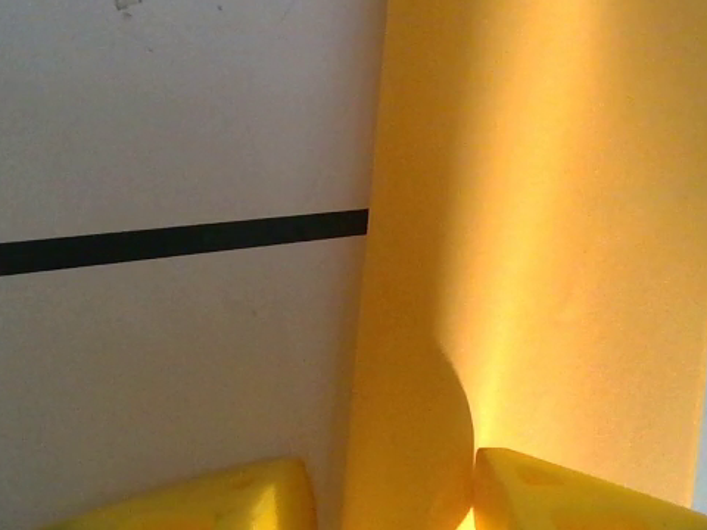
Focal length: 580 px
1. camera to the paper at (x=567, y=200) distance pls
I'd say 10.0cm.
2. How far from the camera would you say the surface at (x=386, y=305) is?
The camera is 8.9cm from the surface at (x=386, y=305).
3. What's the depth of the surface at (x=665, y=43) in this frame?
10.7cm.
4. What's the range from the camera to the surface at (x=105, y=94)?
7.1cm, roughly.
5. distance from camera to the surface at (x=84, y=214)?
Approximately 7.2cm.
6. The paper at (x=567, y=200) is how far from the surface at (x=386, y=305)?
Roughly 3.8cm in a straight line.
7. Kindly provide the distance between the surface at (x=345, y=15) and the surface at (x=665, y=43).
Best guess: 6.5cm.
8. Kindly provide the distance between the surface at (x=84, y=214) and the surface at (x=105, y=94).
It comes to 1.5cm.
